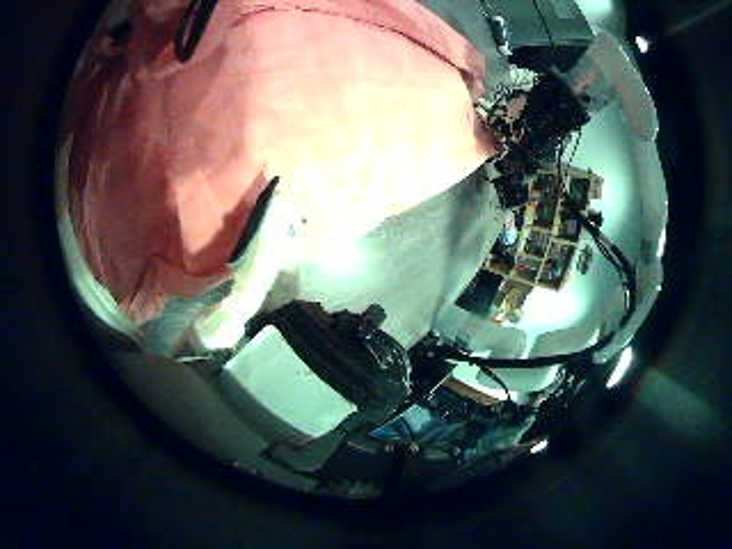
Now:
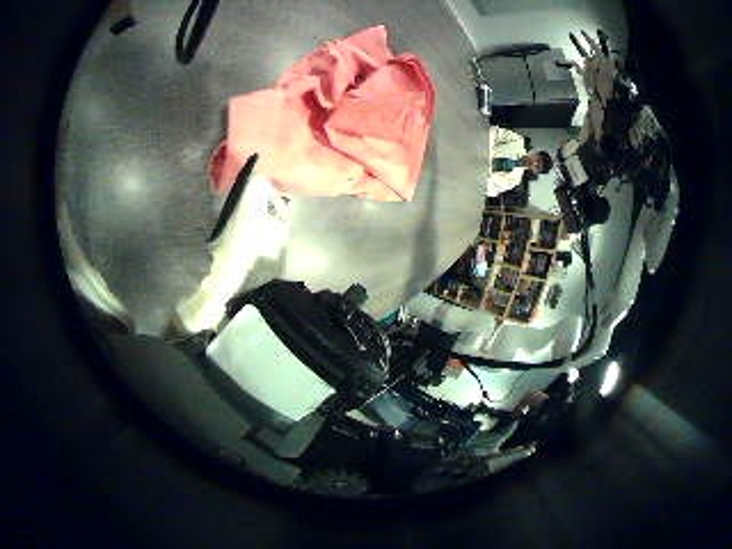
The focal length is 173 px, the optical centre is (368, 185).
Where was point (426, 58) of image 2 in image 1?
out of view
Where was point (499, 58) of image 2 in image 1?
out of view
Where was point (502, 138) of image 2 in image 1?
[524, 85]
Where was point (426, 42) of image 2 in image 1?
out of view
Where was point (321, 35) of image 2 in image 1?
out of view
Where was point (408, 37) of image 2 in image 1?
out of view
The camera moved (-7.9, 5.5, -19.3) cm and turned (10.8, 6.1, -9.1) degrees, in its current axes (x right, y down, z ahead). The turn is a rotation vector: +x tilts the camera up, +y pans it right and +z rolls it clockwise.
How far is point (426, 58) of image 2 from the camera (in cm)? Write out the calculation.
In image 1: out of view, so can't triangulate
Depth ≈ 38.4 cm
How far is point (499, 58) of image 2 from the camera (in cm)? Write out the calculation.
In image 1: out of view, so can't triangulate
Depth ≈ 146.8 cm
